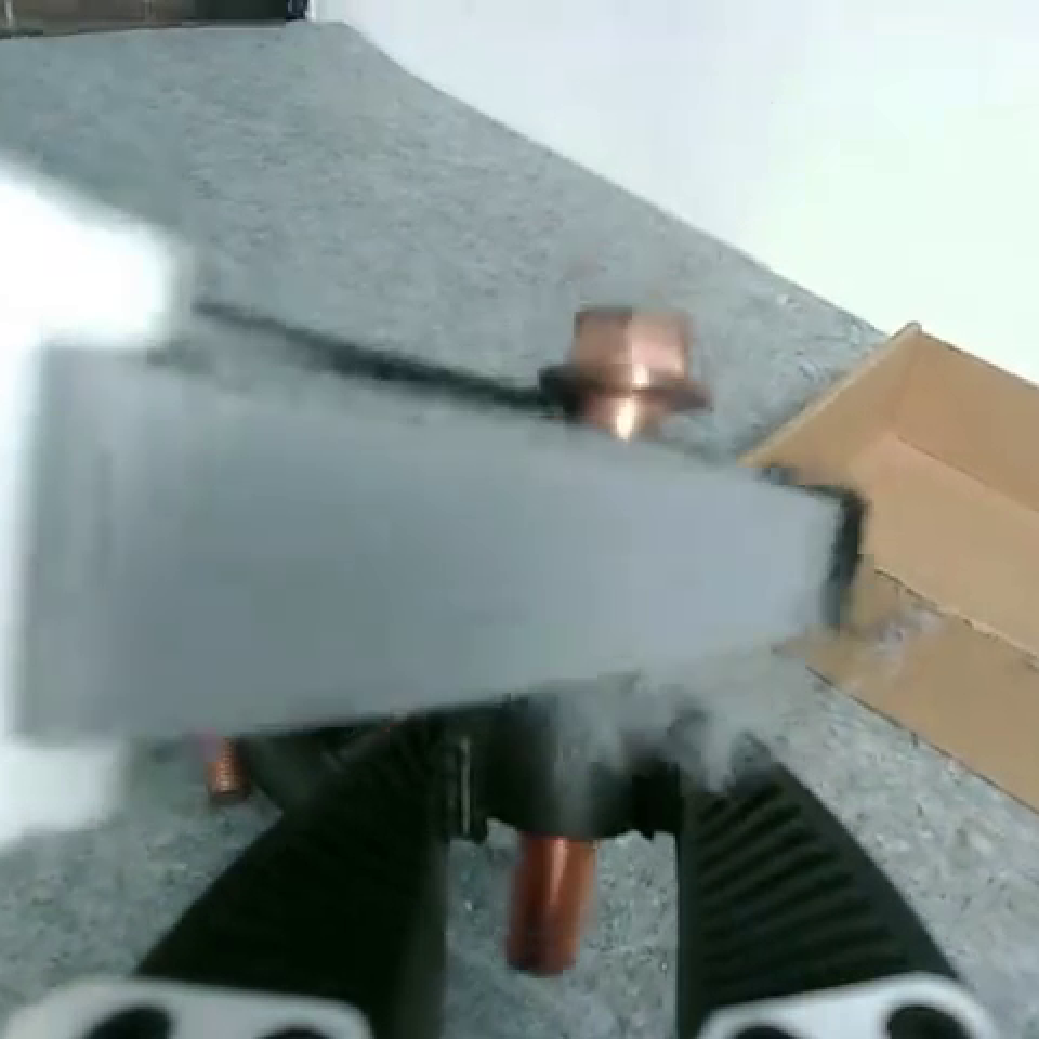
The scene depth at the copper bolt @ x=550, y=888 is 4.4in.
From one end to the other, the copper bolt @ x=550, y=888 is roughly 0.6in.
The range from the camera to the cardboard box @ x=1027, y=524 is 14.9in.
